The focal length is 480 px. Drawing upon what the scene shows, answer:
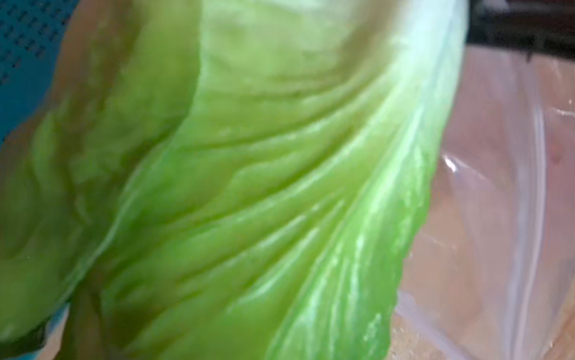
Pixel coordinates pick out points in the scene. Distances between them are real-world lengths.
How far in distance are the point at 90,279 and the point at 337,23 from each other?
60mm

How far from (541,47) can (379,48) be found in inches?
3.58

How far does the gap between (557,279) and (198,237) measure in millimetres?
368

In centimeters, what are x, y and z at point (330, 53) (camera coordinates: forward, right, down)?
(8.5, 0.7, -2.0)

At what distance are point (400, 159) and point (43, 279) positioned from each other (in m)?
0.064

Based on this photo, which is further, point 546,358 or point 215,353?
point 546,358

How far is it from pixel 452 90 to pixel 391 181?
0.085 feet

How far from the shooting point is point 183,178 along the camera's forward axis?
0.077 m

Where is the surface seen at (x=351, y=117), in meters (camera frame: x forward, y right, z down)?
(0.082, 0.011, -0.010)

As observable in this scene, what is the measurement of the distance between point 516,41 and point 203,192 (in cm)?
11.9

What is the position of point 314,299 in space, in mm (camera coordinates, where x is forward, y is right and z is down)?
(77, 4, 18)

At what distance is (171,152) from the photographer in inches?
3.06

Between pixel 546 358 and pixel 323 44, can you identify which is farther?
pixel 546 358

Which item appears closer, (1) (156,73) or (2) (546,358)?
(1) (156,73)

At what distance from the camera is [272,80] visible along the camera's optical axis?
0.082 meters

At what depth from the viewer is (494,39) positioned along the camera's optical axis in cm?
15.4

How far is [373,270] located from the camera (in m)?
0.084

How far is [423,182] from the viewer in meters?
0.091

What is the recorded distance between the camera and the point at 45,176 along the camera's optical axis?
80mm

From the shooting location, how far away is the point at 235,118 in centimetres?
8.0

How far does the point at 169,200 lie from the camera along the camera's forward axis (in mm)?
77
